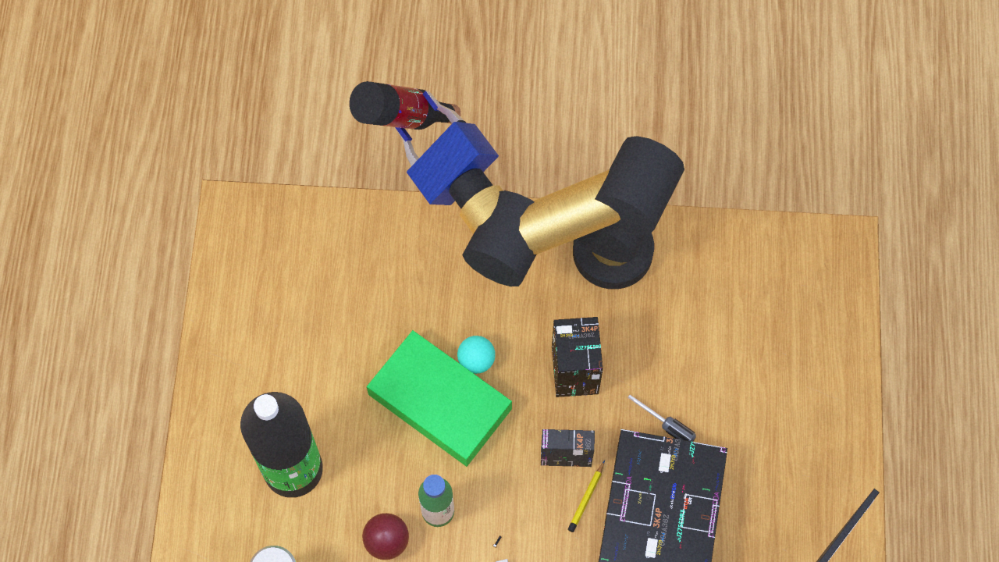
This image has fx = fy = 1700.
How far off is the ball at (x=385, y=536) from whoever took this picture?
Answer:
7.9 feet
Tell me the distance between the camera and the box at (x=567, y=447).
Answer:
7.9 feet
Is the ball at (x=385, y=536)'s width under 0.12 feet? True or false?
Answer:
false
